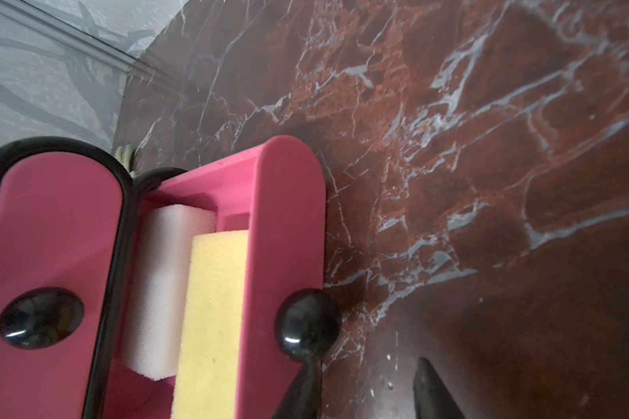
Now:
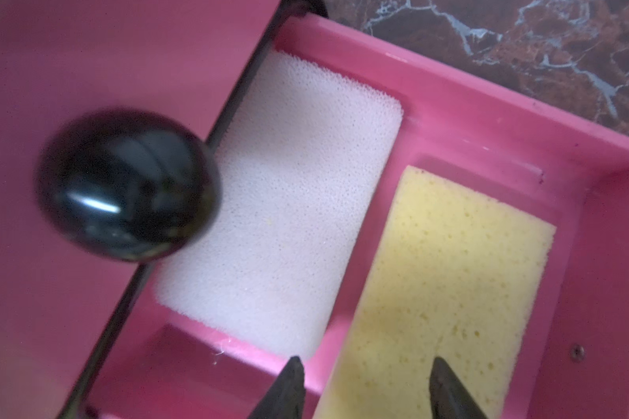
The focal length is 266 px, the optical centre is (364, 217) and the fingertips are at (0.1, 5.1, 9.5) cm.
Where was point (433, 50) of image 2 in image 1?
[260, 135]
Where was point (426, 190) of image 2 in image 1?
[201, 246]
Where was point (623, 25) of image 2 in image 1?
[360, 11]
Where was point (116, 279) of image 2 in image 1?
[82, 360]
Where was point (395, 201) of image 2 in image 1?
[191, 261]
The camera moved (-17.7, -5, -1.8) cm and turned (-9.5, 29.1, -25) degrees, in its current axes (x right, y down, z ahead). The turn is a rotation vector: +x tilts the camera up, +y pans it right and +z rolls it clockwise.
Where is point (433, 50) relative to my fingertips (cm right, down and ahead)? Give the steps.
In image 1: (260, 135)
Lens distortion: small
With the camera's turn undone = (260, 135) rotated by (9.5, -29.1, 25) degrees = (117, -59)
Disparity in x = 117 − 433 = -316 px
Pixels from centre = 117 − 364 = -247 px
Depth = (focal length × move right − pixels from centre × move ahead) / disparity = (266 × (-17.7) − (-247) × (-1.8)) / (-316) = (-4708.2 − 444.6) / (-316) = -5152.8 / (-316) = 16.3 cm
Right of the camera ≈ 4.3 cm
Down from the camera ≈ -9.6 cm
From the fingertips = (right, down, depth) − fingertips = (4.3, -9.6, 16.3) − (0.1, 5.1, 9.5) = (4.2, -14.7, 6.8) cm
Would the fingertips close on that exact spot? no
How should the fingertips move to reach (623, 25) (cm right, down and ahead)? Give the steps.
In image 1: (360, 11)
Lens distortion: small
With the camera's turn undone = (360, 11) rotated by (9.5, -29.1, 25) degrees = (331, -94)
Disparity in x = 331 − 623 = -292 px
Pixels from centre = 331 − 364 = -33 px
Depth = (focal length × move right − pixels from centre × move ahead) / disparity = (266 × (-17.7) − (-33) × (-1.8)) / (-292) = (-4708.2 − 59.4) / (-292) = -4767.6 / (-292) = 16.3 cm
Right of the camera ≈ 16.0 cm
Down from the camera ≈ -11.0 cm
From the fingertips = (right, down, depth) − fingertips = (16.0, -11.0, 16.3) − (0.1, 5.1, 9.5) = (15.9, -16.1, 6.8) cm
Would the fingertips close on that exact spot? no
